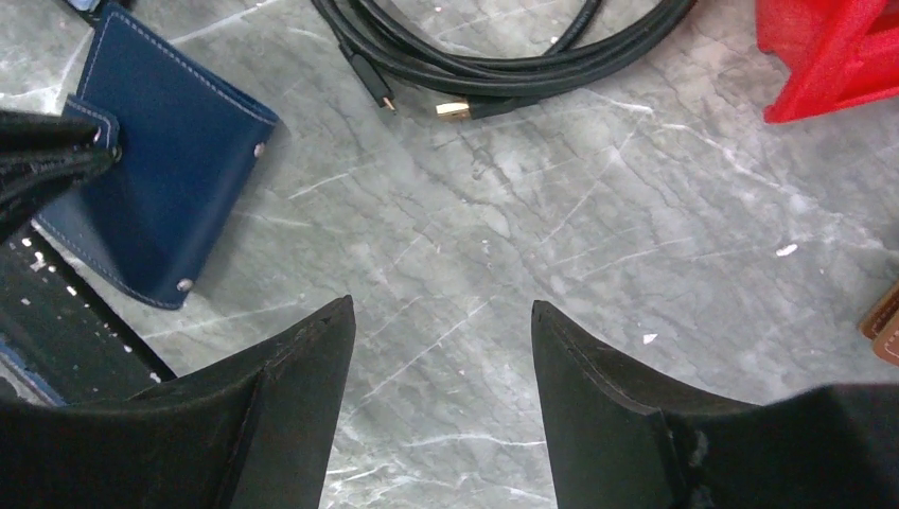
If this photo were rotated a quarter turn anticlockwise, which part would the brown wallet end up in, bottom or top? top
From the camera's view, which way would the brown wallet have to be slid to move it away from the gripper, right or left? right
